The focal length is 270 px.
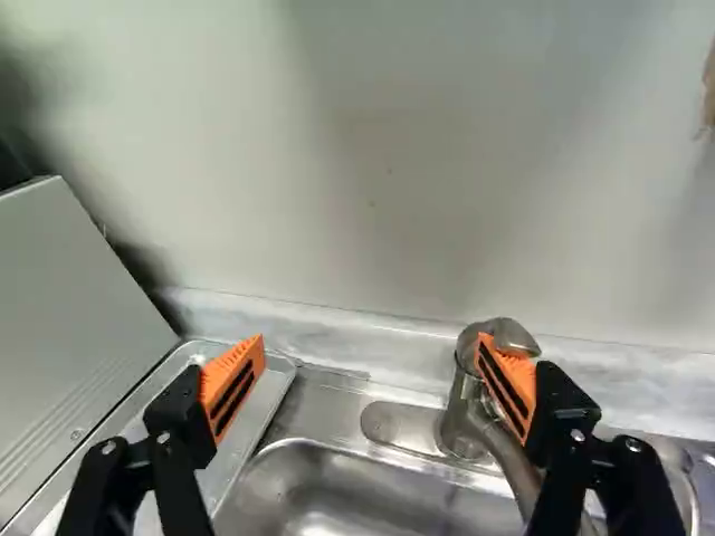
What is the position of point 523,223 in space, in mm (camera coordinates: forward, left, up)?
(266, -155, 55)

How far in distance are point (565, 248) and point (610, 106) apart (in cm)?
12.4

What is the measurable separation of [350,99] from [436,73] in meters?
0.076

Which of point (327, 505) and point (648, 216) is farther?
point (327, 505)

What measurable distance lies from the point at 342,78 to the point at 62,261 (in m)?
0.383

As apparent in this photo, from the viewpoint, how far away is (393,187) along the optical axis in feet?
0.911

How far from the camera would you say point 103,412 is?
364mm

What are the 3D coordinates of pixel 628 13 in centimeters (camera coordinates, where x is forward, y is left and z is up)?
(16.6, -17.5, 17.8)

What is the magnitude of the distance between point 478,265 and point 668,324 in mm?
219

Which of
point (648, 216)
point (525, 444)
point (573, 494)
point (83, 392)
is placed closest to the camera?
point (573, 494)

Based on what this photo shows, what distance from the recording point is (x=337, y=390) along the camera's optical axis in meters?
0.406

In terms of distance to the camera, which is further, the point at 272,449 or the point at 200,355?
the point at 200,355

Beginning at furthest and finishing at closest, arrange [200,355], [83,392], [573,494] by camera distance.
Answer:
1. [200,355]
2. [83,392]
3. [573,494]

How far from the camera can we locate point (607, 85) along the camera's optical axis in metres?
0.191

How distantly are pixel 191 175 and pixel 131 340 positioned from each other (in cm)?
26.5

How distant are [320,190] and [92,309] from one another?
341 millimetres

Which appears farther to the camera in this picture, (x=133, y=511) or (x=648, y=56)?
(x=648, y=56)

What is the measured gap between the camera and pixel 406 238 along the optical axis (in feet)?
1.013

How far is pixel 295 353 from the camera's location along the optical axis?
0.453m

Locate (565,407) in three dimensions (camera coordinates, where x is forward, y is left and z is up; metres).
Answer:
(0.109, -0.081, -0.053)

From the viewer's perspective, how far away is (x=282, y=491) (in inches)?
14.58

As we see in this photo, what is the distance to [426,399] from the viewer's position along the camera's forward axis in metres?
0.380

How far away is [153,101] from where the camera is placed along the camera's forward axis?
0.942ft
